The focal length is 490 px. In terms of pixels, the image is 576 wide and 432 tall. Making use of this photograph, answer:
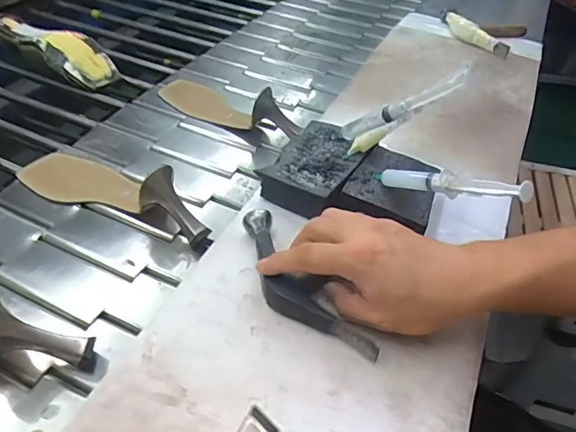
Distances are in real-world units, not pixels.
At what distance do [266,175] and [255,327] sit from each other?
0.162 metres

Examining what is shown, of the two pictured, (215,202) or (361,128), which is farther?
(215,202)

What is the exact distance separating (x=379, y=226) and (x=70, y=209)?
0.375 meters

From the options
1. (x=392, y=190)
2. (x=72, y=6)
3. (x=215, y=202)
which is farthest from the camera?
(x=72, y=6)

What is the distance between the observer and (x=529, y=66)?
31.47 inches

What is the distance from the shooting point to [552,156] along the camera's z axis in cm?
193.8

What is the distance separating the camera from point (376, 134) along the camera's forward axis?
501 millimetres

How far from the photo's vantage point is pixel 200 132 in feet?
2.281

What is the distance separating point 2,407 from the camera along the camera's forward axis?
387 mm

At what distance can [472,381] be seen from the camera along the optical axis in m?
0.372

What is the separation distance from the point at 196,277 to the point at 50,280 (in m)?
0.165

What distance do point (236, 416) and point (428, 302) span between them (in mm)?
159

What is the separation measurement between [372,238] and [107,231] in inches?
12.58

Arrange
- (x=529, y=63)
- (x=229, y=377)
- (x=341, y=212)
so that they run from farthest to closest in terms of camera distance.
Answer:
(x=529, y=63) → (x=341, y=212) → (x=229, y=377)

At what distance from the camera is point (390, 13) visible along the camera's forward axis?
43.32 inches

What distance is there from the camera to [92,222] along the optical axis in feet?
1.806

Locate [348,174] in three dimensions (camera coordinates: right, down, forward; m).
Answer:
(0.061, -0.041, 0.490)

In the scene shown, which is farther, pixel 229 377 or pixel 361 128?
pixel 361 128

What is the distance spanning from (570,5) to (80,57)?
1887 mm

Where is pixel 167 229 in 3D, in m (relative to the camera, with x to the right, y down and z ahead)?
(-0.135, 0.016, 0.545)

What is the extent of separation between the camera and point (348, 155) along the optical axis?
0.517 meters

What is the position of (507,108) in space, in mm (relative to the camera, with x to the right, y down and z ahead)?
(307, -151, 679)
